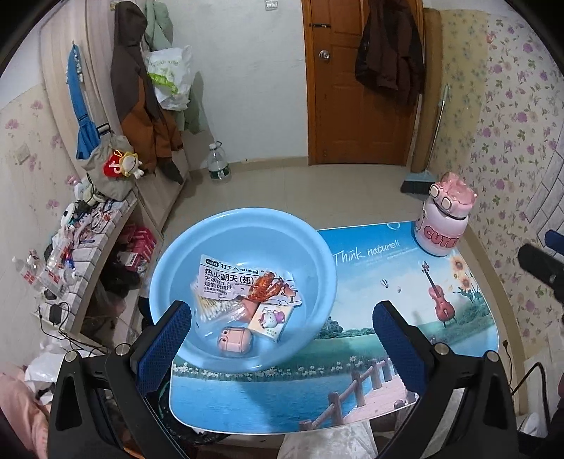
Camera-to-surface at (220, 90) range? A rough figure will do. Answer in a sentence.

The z-distance from the camera to the surface at (220, 90) is 1207 millimeters.

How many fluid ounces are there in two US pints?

Two US pints equal 32 US fluid ounces.

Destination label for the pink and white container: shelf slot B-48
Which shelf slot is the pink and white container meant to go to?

Slot B-48

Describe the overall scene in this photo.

A small room has a table with a colourful painted-landscape top, holding a round blue basin with packets inside and a pink and white container near the far corner. Coats and bags hang on the left, above a cluttered shelf. A brown wooden door is at the back, and floral wallpaper covers the right wall.

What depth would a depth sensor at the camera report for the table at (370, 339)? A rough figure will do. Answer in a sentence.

From the viewpoint of this photo, the table at (370, 339) is 277 millimeters away.

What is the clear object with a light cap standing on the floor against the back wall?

A plastic bottle

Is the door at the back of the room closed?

Yes, the door at the back is closed.

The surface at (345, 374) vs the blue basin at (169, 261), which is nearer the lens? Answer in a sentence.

Comparing the surface at (345, 374) with the blue basin at (169, 261), the nearer to the camera is the surface at (345, 374).

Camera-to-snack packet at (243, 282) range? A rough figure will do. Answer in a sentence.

The image puts the snack packet at (243, 282) at a depth of 305 millimeters.

